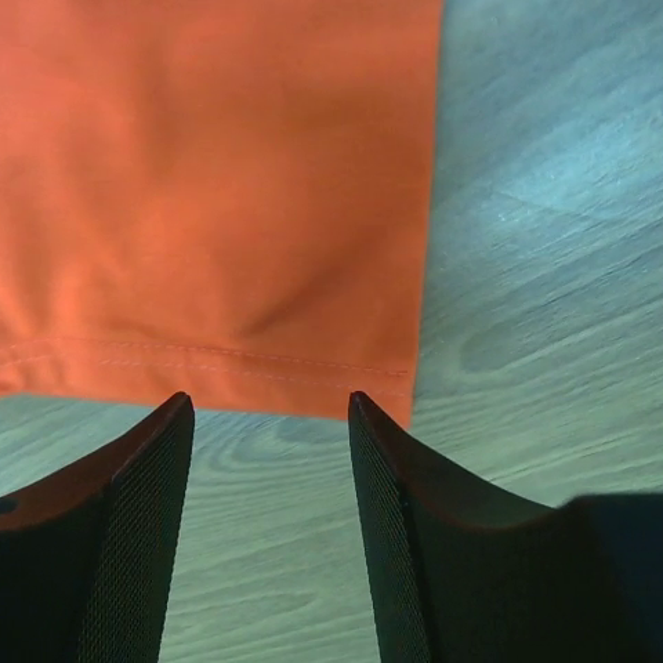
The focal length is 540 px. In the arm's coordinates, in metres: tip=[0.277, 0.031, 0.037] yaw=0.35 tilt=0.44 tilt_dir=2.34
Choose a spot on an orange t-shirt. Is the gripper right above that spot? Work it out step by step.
Orange t-shirt: pixel (137, 200)
Spot straight below the gripper: (284, 363)
Gap right in the picture: about -0.040 m
Gap up in the picture: about 0.050 m
Picture right, in the arm's axes = (cos(yaw), sin(yaw)) = (cos(0.35), sin(0.35)) = (0.939, 0.343)
Picture up, in the arm's axes = (-sin(yaw), cos(yaw)) = (-0.343, 0.939)
Move = gap right * picture right + gap up * picture up = -0.040 * (0.939, 0.343) + 0.050 * (-0.343, 0.939) = (-0.055, 0.033) m
Target = tip + move = (0.277, 0.031) + (-0.055, 0.033) = (0.222, 0.064) m
Length of the move = sqrt((-0.055)^2 + 0.033^2) = 0.064 m
Lined up (within 0.02 m)? 0.064 >= 0.02, so no
